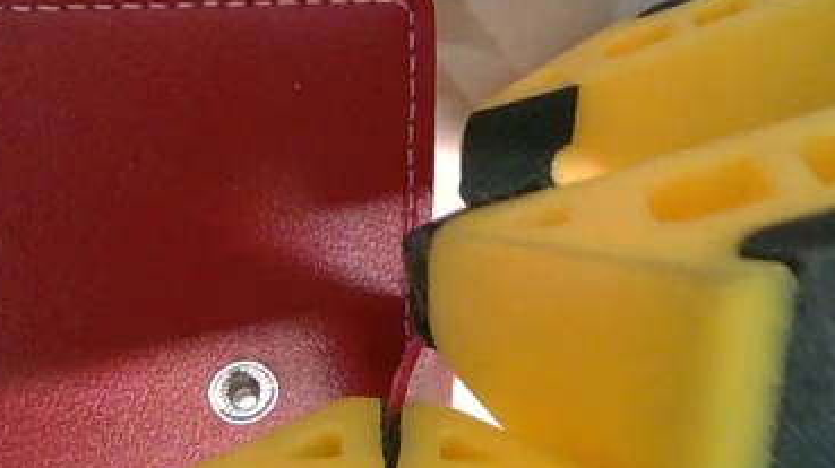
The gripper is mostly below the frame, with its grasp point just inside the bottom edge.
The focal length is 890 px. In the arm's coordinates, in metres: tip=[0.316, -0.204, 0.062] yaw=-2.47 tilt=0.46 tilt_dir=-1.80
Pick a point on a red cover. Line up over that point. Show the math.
Red cover: pixel (84, 209)
Going straight down, the gripper lands at: (321, 351)
Error right in the picture ≈ -0.029 m
Error up in the picture ≈ 0.022 m
Picture right, in the arm's axes = (cos(yaw), sin(yaw)) = (cos(-2.47), sin(-2.47)) = (-0.783, -0.622)
Picture up, in the arm's axes = (-sin(yaw), cos(yaw)) = (0.622, -0.783)
Move = error right × picture right + error up × picture up = -0.029 × (-0.783, -0.622) + 0.022 × (0.622, -0.783) = (0.036, 0.001) m
New position = tip + move = (0.316, -0.204) + (0.036, 0.001) = (0.352, -0.203) m
Distance to move = √(0.036² + 0.001²) = 0.036 m
Already lined up (within 0.02 m)? 0.036 ≥ 0.02, so no
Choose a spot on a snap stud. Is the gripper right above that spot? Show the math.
Snap stud: pixel (243, 390)
Going straight down, the gripper lands at: (321, 351)
Error right in the picture ≈ -0.011 m
Error up in the picture ≈ -0.004 m
Picture right, in the arm's axes = (cos(yaw), sin(yaw)) = (cos(-2.47), sin(-2.47)) = (-0.783, -0.622)
Picture up, in the arm's axes = (-sin(yaw), cos(yaw)) = (0.622, -0.783)
Move = error right × picture right + error up × picture up = -0.011 × (-0.783, -0.622) + (-0.004) × (0.622, -0.783) = (0.006, 0.010) m
New position = tip + move = (0.316, -0.204) + (0.006, 0.010) = (0.322, -0.194) m
Distance to move = √(0.006² + 0.010²) = 0.012 m
Lined up (within 0.02 m)? 0.012 < 0.02, so yes
